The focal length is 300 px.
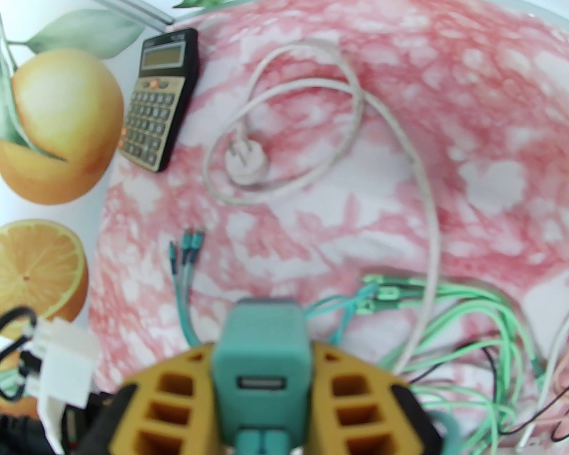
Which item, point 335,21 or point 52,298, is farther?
point 52,298

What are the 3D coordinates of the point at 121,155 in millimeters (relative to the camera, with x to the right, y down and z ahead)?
(-234, -98, 430)

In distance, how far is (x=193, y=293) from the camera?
0.295 metres

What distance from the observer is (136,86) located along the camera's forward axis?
386 millimetres

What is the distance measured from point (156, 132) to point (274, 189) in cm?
18.3

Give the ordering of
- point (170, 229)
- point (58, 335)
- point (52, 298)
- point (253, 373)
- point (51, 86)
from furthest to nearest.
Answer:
point (52, 298) → point (51, 86) → point (170, 229) → point (58, 335) → point (253, 373)

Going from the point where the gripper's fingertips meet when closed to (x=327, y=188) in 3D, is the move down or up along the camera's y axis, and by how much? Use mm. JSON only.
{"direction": "up", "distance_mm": 70}

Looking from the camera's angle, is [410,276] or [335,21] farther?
[335,21]

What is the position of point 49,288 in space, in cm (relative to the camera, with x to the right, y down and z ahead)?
(-43.5, 14.5, 45.3)

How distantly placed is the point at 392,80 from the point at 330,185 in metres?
0.098

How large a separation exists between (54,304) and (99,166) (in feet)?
0.994

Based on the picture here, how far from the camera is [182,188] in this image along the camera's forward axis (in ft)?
1.057

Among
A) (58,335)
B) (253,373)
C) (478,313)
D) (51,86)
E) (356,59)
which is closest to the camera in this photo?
(253,373)

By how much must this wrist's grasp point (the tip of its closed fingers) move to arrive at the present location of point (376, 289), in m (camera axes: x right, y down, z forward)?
(0.071, 0.000, 0.096)

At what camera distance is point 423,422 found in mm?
43

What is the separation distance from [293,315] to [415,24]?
246 millimetres

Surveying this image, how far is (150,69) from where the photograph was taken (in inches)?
14.14

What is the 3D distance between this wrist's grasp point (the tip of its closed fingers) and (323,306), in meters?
0.130

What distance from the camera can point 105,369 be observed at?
42.1 cm

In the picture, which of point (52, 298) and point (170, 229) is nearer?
point (170, 229)

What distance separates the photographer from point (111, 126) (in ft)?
1.549

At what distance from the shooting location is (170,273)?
0.320 meters

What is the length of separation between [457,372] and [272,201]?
0.201 metres

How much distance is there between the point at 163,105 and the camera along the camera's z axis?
0.334 m

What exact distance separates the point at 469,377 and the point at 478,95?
19.7cm

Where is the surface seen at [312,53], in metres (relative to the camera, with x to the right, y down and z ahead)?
(0.042, -0.151, 0.241)

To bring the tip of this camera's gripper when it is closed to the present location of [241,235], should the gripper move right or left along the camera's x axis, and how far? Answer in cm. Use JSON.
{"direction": "left", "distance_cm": 2.5}
